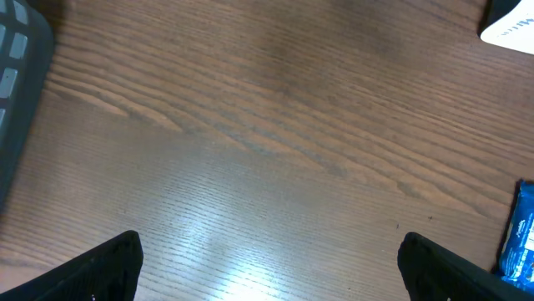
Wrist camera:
Operator: The gripper should point straight at the blue Oreo pack at (516, 262). How far must it move in each in-plane direction?
Robot: 26.6 centimetres to the right, 16.2 centimetres down.
Operator: How much further along its pointing direction must the tool tip go to reach the level of the blue Oreo pack at (516, 262)?
Robot: ~13.8 centimetres.
